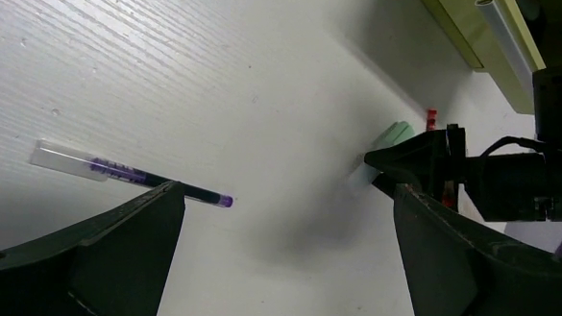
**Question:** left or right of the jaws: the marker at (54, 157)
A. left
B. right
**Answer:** A.

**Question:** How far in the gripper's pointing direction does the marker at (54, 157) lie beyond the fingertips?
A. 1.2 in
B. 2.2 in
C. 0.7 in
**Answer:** B.

